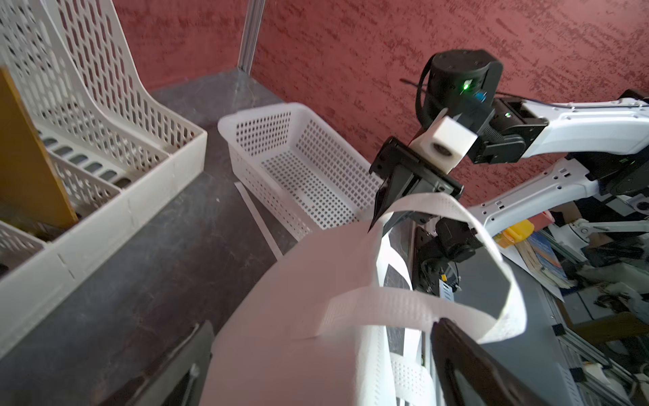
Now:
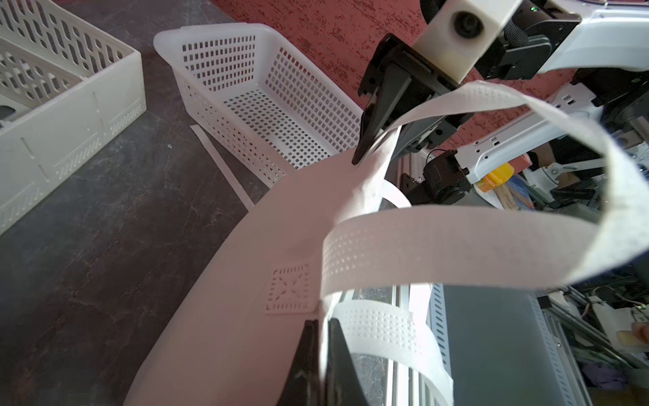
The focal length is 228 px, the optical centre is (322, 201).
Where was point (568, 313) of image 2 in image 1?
[609, 391]
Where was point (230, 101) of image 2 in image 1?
[266, 162]
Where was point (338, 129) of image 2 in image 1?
[355, 185]
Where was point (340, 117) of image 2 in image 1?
[358, 176]
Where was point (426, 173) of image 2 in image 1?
[438, 229]
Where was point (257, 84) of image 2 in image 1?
[289, 147]
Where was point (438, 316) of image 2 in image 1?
hidden
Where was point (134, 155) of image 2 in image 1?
[191, 207]
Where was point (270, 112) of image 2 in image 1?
[298, 170]
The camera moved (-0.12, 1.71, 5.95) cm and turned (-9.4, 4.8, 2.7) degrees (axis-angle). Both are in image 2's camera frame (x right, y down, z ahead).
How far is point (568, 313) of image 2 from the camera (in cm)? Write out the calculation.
In image 1: (609, 391)
Lens distortion: small, but non-square pixels can throw off triangulation
Depth by eye ≈ 64.7 cm
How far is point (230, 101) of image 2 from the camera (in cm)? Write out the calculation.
In image 1: (266, 162)
Lens distortion: small, but non-square pixels can throw off triangulation
Depth by eye ≈ 44.8 cm
